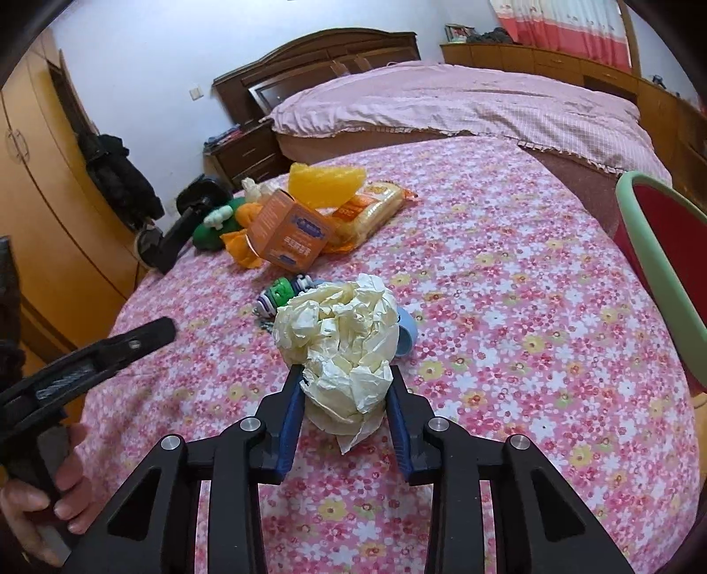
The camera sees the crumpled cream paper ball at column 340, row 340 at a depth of 0.109 m.
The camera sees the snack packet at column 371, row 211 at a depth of 0.212 m.
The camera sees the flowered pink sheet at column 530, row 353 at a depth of 0.120 m.
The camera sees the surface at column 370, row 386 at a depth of 0.100 m.
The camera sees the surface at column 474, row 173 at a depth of 0.243 m.
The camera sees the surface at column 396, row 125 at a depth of 0.775 m.
